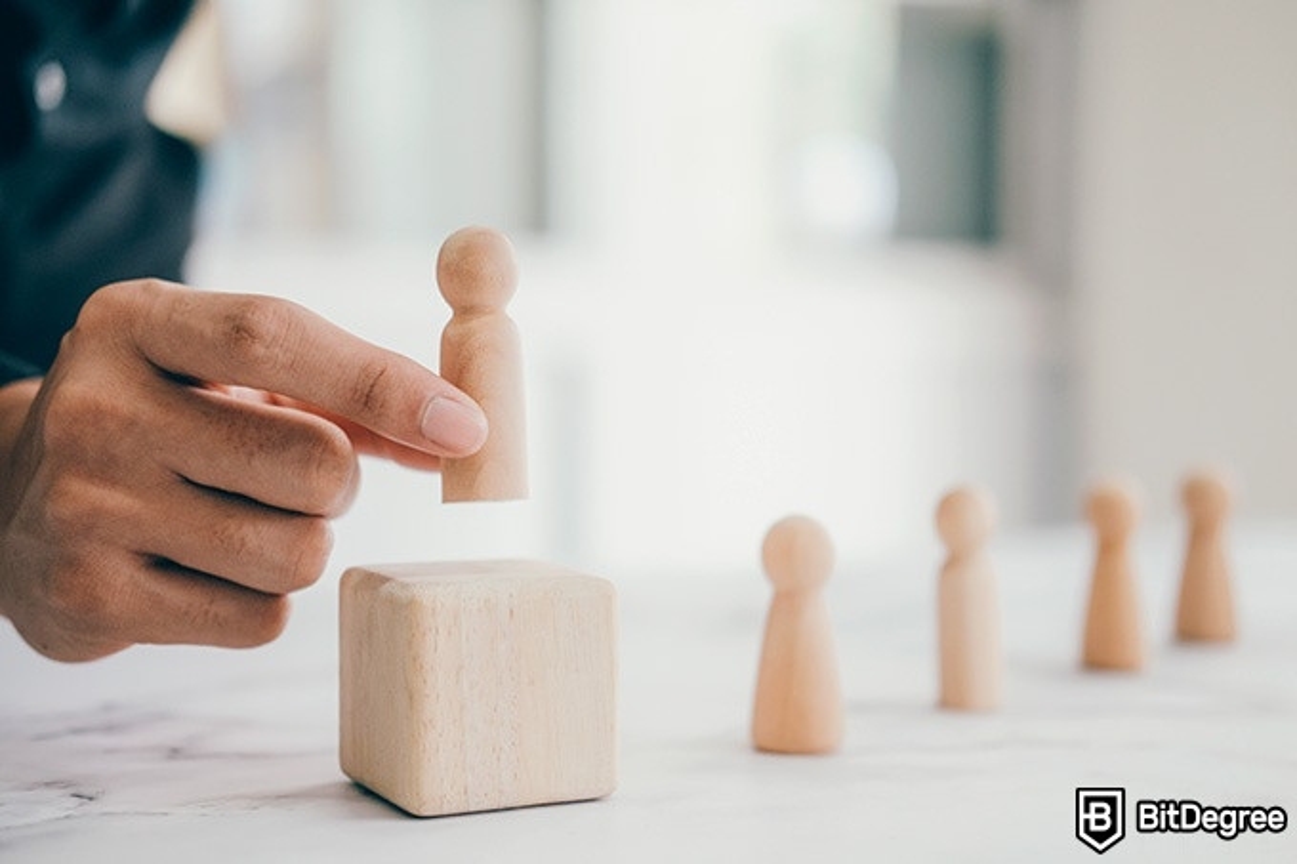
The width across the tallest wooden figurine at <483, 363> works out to 1.8 cm.
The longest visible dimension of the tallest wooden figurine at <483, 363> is 6.2 cm.
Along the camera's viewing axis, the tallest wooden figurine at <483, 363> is 52.5 cm out.
